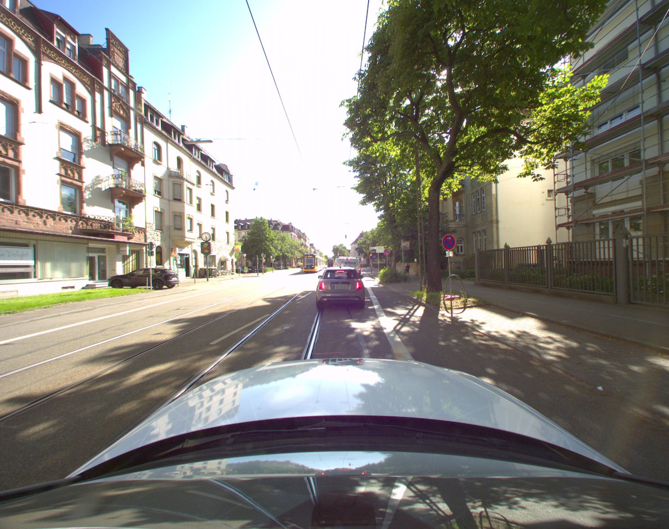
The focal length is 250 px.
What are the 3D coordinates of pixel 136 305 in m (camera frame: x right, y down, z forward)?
(-8.99, 1.84, 11.09)

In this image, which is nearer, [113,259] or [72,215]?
[72,215]

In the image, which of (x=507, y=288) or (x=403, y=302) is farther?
(x=507, y=288)

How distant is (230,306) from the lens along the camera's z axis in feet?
31.6

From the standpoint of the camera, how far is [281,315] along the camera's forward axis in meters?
7.69

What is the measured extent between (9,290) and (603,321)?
25.0 metres

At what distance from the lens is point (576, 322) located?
18.8 ft

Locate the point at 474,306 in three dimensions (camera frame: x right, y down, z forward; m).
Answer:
(4.65, 1.47, 8.60)

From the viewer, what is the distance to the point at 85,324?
7416mm

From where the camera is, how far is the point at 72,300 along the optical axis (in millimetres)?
11297

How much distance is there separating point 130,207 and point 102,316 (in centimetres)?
1772

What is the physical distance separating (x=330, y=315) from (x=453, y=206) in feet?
89.4

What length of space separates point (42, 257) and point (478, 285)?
26.0m

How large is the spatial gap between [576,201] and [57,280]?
106 ft

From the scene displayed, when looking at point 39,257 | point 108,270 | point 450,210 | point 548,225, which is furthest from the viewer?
point 450,210

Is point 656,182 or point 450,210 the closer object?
point 656,182

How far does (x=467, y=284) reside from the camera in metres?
15.3

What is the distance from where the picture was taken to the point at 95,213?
61.0 feet

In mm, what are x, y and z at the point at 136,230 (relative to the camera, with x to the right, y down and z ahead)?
(-18064, -2825, 22280)

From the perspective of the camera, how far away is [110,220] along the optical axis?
64.6 ft

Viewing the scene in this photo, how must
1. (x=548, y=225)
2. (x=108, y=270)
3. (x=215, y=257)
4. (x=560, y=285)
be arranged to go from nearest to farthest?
(x=560, y=285)
(x=108, y=270)
(x=548, y=225)
(x=215, y=257)

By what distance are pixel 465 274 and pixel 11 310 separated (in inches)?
996

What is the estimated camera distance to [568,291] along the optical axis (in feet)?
29.5
